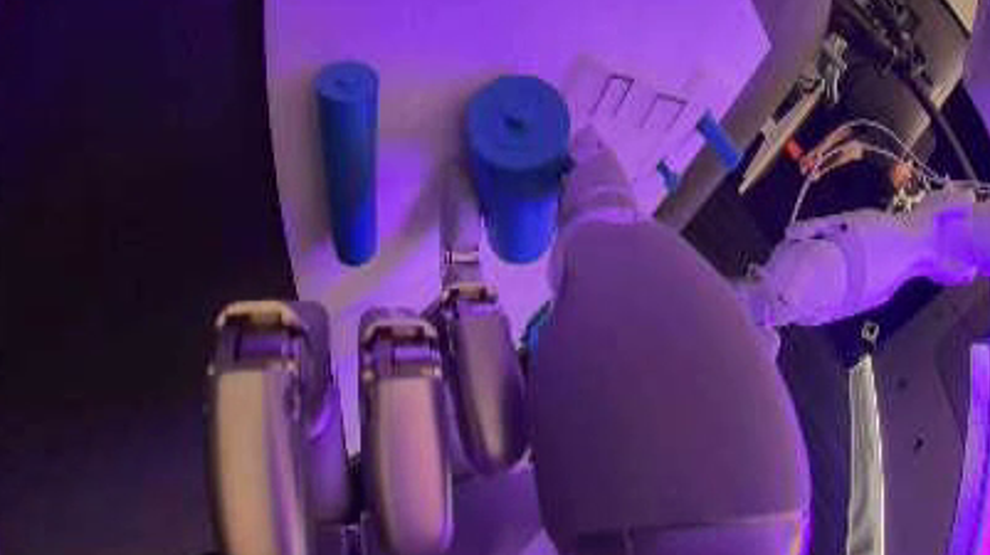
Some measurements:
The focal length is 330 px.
Tell me the distance from the camera to the slimmer blue rod.
Answer: Roughly 2.8 inches.
How long do you think the slimmer blue rod is?
Answer: Maybe 1.9 inches.
